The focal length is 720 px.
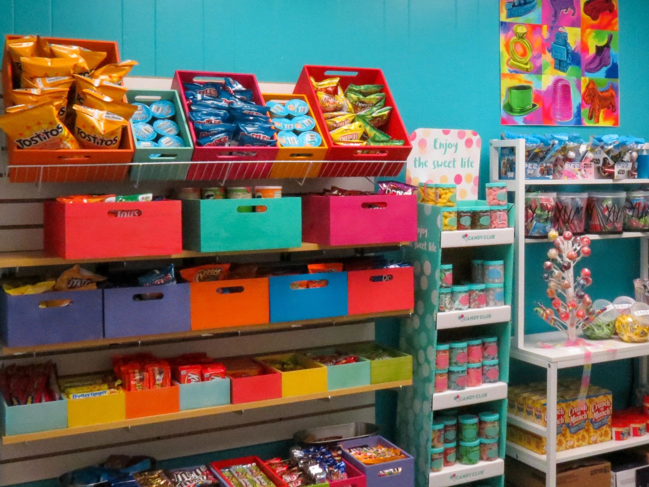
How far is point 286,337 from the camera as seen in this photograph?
3227 millimetres

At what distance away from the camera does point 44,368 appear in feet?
8.81

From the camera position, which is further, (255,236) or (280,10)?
(280,10)

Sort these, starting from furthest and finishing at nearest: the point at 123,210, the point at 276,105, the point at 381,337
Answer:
the point at 381,337
the point at 276,105
the point at 123,210

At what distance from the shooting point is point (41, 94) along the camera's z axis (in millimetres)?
2348

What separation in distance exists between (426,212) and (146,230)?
1.28 m

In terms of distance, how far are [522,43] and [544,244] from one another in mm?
1074

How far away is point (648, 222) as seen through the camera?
3.79 metres

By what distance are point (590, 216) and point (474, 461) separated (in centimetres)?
135

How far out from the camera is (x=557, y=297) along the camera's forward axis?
11.7 feet

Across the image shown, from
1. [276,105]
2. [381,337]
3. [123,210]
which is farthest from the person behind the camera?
[381,337]

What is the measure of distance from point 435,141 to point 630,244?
60.3 inches

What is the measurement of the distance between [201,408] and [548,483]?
1693mm

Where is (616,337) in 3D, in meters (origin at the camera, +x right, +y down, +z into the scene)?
(1.48, 0.48, 3.67)

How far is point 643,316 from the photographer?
11.7ft

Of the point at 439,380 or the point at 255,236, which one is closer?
the point at 255,236

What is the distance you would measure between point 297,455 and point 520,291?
1340mm

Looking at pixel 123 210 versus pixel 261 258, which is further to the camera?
pixel 261 258

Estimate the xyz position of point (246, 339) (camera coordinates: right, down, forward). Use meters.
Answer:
(-0.34, 0.42, 3.15)

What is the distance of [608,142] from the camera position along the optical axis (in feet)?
12.0

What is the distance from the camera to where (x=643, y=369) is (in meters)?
4.14

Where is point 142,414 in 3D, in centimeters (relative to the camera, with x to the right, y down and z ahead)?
(-65, 62, 261)

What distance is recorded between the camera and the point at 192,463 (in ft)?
10.1
